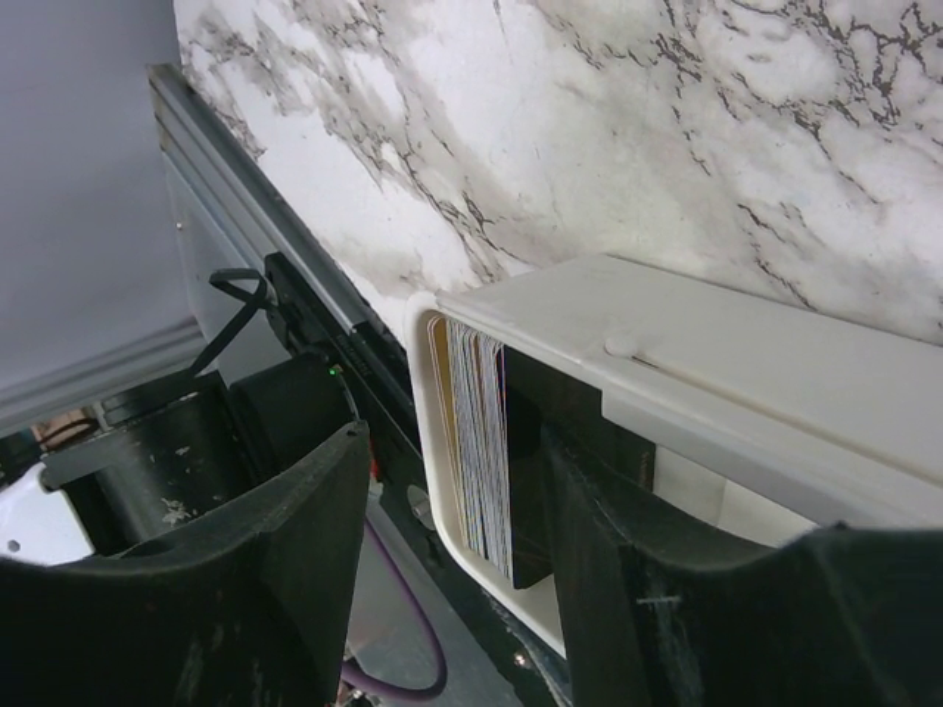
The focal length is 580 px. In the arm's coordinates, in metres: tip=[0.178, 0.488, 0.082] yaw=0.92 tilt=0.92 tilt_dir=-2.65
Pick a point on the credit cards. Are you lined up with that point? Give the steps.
Credit cards: pixel (479, 442)
Spot straight below the gripper: (478, 420)
Gap right in the picture ≈ 0.000 m
Gap up in the picture ≈ -0.008 m
Picture right, in the arm's axes = (cos(yaw), sin(yaw)) = (cos(0.92), sin(0.92)) = (0.606, 0.796)
Picture up, in the arm's axes = (-sin(yaw), cos(yaw)) = (-0.796, 0.606)
Move = gap right · picture right + gap up · picture up = 0.000 · (0.606, 0.796) + (-0.008) · (-0.796, 0.606) = (0.006, -0.005) m
Goal = tip + move = (0.178, 0.488) + (0.006, -0.005) = (0.184, 0.483) m
Length of the move = √(0.006² + (-0.005)²) = 0.008 m
Lined up (within 0.02 m)? 0.008 < 0.02, so yes
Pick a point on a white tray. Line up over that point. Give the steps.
White tray: pixel (707, 368)
Spot straight below the gripper: (478, 420)
Gap right in the picture ≈ 0.053 m
Gap up in the picture ≈ 0.035 m
Picture right, in the arm's axes = (cos(yaw), sin(yaw)) = (cos(0.92), sin(0.92)) = (0.606, 0.796)
Picture up, in the arm's axes = (-sin(yaw), cos(yaw)) = (-0.796, 0.606)
Move = gap right · picture right + gap up · picture up = 0.053 · (0.606, 0.796) + 0.035 · (-0.796, 0.606) = (0.004, 0.063) m
Goal = tip + move = (0.178, 0.488) + (0.004, 0.063) = (0.182, 0.551) m
Length of the move = √(0.004² + 0.063²) = 0.063 m
Already lined up (within 0.02 m)? 0.063 ≥ 0.02, so no
